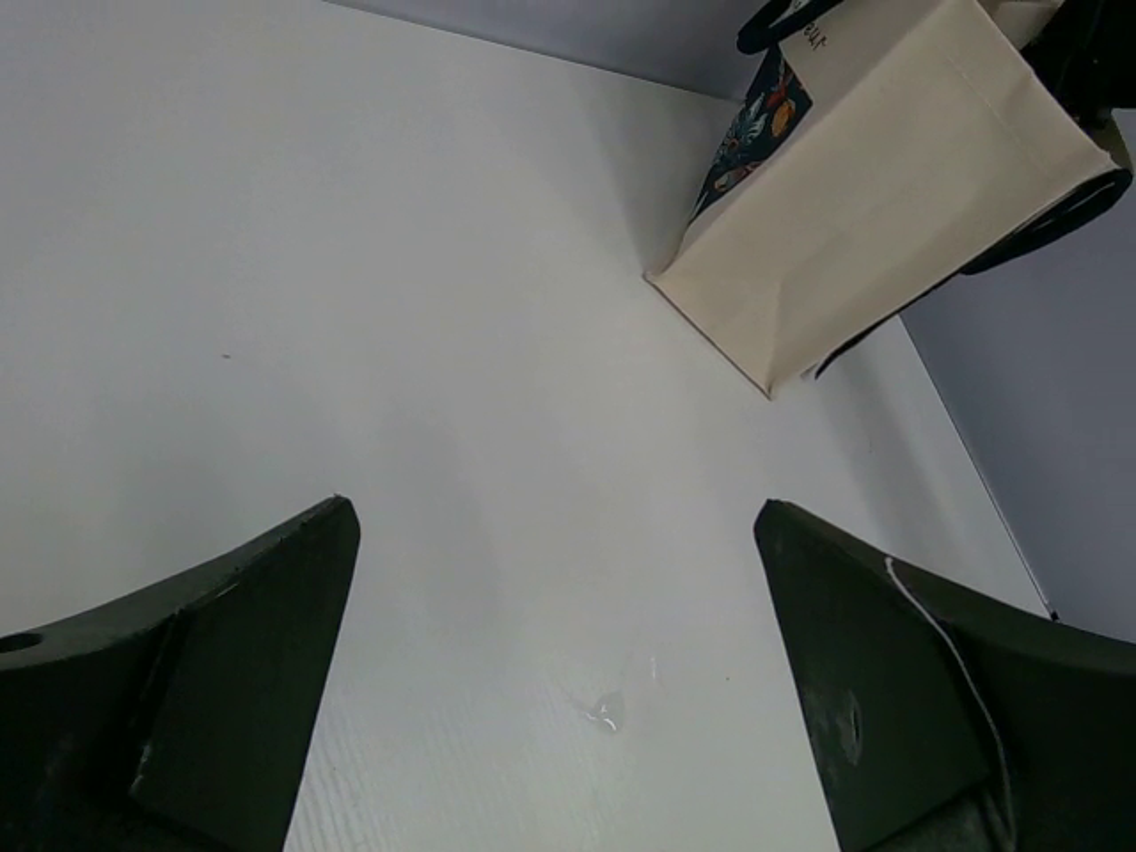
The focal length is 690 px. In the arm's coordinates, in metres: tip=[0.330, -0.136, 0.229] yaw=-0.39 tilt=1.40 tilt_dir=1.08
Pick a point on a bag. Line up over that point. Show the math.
Bag: at (893, 142)
Where the gripper would land: (313, 673)
Error right in the image: about 0.255 m
Error up in the image: about 0.323 m
Image right, in the arm's axes = (cos(yaw), sin(yaw)) = (cos(-0.39), sin(-0.39)) = (0.925, -0.380)
Image up, in the arm's axes = (-sin(yaw), cos(yaw)) = (0.380, 0.925)
Move = error right * image right + error up * image up = 0.255 * (0.925, -0.380) + 0.323 * (0.380, 0.925) = (0.359, 0.202) m
Target = tip + move = (0.330, -0.136) + (0.359, 0.202) = (0.689, 0.066) m
Length of the move = sqrt(0.359^2 + 0.202^2) = 0.412 m
Lined up already (within 0.02 m)? 0.412 >= 0.02, so no
